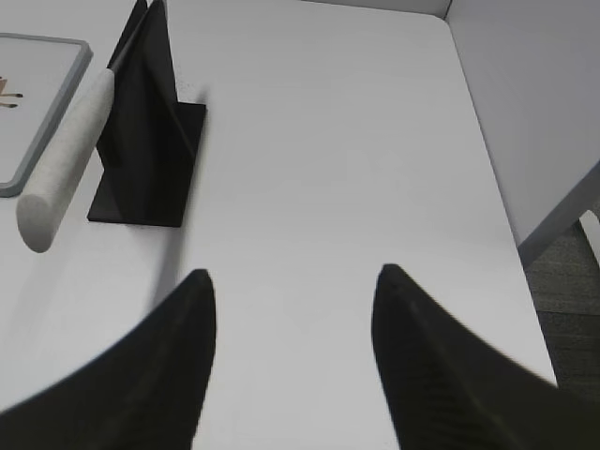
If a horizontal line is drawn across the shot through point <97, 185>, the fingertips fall below it.
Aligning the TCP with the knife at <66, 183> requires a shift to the left.
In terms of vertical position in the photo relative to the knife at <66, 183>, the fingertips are further down.
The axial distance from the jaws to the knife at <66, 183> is 132 millimeters.
